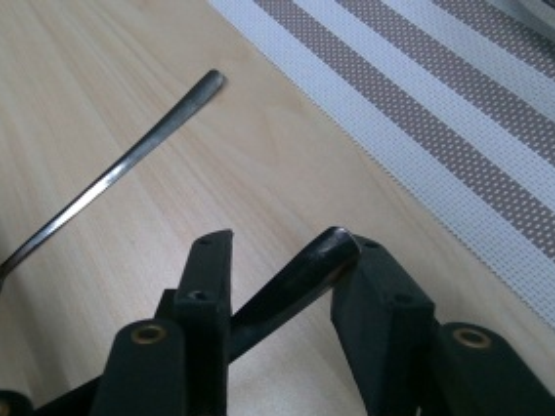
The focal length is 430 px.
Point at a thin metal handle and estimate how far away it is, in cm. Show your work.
Position in the image: (210, 84)
Opposite edges: (1, 278), (222, 74)
Apparent size = √((222 - 1)² + (278 - 74)²) = 301 px
Actual size ≈ 13.7 cm
Distance from the camera = focal length · actual size / apparent size = 430 · 13.7 / 301 = 19.6 cm
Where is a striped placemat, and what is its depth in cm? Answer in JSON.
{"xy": [509, 125], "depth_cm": 14.2}
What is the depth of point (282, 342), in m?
0.146
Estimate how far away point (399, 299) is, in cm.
7.4
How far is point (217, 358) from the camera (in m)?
0.076
